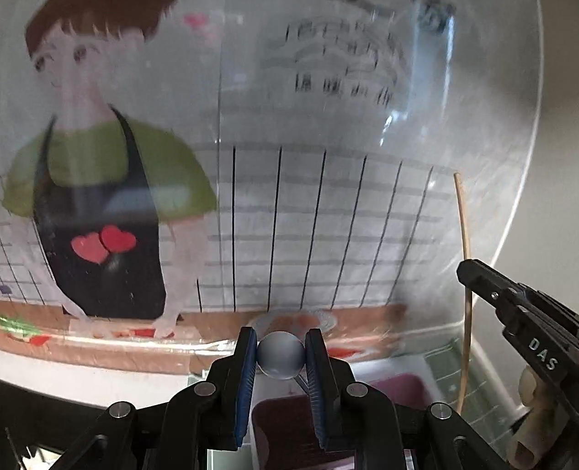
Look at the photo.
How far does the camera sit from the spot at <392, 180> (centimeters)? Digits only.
27.5
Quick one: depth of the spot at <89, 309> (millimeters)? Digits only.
292
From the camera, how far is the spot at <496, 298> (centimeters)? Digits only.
13.9
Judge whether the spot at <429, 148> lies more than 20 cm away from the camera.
Yes.
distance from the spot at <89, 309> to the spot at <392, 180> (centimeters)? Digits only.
39.8
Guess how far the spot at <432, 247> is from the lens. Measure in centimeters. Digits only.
32.6
